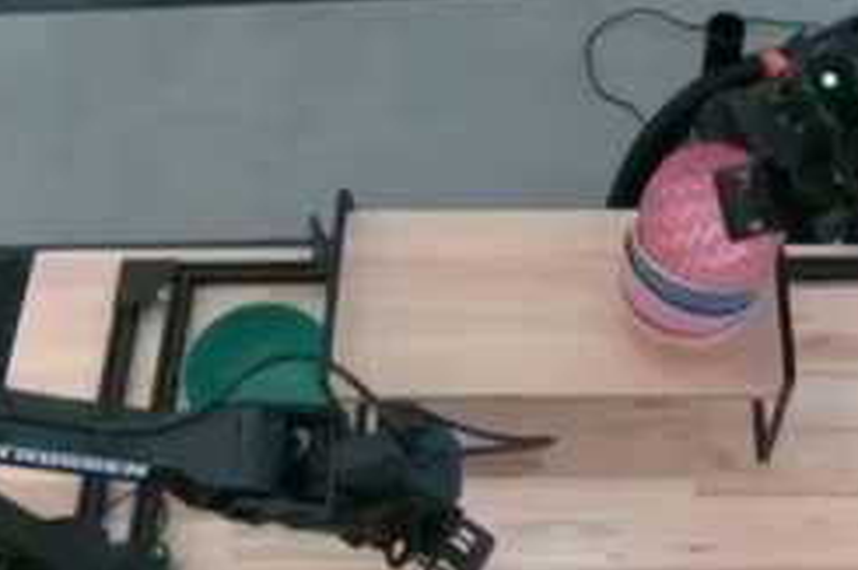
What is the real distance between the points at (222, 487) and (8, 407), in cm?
13.4
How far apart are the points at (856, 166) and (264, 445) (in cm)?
45.7
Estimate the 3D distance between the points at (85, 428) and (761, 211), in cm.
48.8
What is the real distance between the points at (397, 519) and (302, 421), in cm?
12.1
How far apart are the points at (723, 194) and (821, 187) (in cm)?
7.5
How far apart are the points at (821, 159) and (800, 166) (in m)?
0.022
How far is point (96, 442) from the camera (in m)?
0.695
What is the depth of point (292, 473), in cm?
74.6
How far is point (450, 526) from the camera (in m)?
0.857
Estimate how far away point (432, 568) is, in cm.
85.7
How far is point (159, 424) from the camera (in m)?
0.718
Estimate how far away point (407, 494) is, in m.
0.757
